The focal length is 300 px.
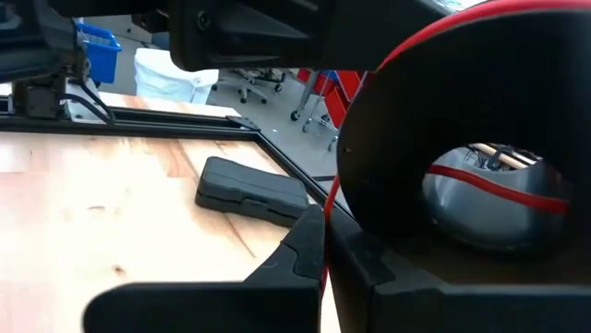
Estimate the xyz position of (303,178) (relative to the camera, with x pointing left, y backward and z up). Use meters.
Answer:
(-0.011, -0.547, -0.019)

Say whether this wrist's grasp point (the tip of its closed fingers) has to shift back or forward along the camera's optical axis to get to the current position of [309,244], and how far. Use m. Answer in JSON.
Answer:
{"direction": "back", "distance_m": 0.035}

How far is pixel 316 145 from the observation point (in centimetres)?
302.0

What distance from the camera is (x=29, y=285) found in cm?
23.9

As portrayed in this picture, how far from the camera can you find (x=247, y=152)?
1.951 feet

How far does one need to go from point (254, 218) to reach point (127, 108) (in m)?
0.310

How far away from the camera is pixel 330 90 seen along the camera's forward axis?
10.476 ft

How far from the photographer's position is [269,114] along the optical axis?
335.4 cm

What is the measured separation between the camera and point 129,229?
0.324 meters

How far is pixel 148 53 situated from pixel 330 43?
1.663m

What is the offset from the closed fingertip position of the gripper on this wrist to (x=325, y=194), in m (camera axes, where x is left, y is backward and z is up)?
(-0.039, -0.410, -0.028)

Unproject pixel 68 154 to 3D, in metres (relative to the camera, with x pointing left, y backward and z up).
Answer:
(0.305, -0.394, 0.018)

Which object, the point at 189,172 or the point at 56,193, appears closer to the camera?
the point at 56,193

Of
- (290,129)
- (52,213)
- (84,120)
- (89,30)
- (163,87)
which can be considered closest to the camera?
(52,213)

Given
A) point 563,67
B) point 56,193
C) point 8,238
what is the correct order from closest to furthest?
point 563,67, point 8,238, point 56,193

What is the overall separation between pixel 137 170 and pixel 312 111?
3.103m

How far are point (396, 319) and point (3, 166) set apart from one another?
45.2 cm

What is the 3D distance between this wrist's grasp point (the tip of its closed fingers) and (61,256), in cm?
28.2

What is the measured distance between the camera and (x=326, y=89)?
3.196 m

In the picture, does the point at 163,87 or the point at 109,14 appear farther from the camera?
the point at 163,87

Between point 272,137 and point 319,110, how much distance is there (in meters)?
0.945

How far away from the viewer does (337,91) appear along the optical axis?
3.118m

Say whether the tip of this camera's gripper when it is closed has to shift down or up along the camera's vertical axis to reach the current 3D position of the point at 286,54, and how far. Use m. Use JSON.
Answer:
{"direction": "up", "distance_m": 0.054}

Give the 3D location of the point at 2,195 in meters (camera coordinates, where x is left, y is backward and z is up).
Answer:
(0.300, -0.301, -0.028)

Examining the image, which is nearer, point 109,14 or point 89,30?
point 109,14

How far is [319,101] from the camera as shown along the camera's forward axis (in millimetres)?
3338

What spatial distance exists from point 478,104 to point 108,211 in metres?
0.377
